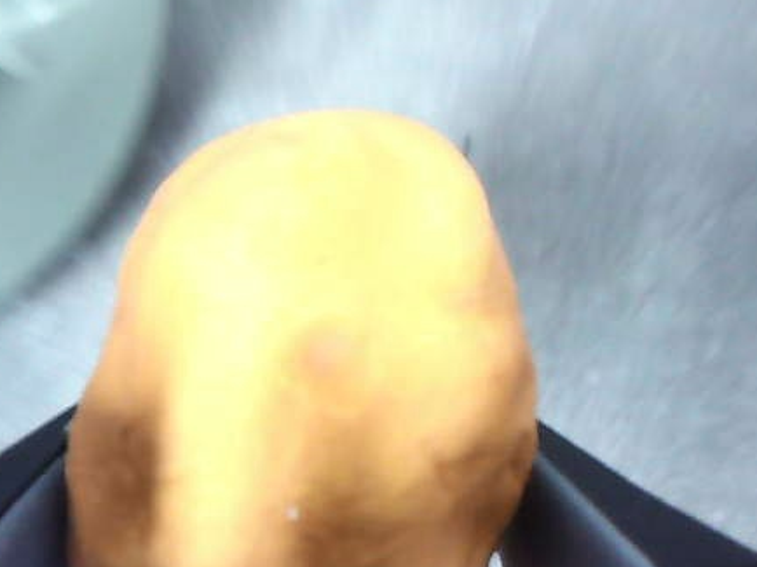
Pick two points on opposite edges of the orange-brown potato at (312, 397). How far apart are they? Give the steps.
Real size: about 5.5 cm
Edges: (84, 397), (534, 397)
Size in the image = 534 - 84 = 450 px
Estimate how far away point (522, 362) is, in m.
0.094
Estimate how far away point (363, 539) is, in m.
0.079
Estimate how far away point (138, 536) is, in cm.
8.4
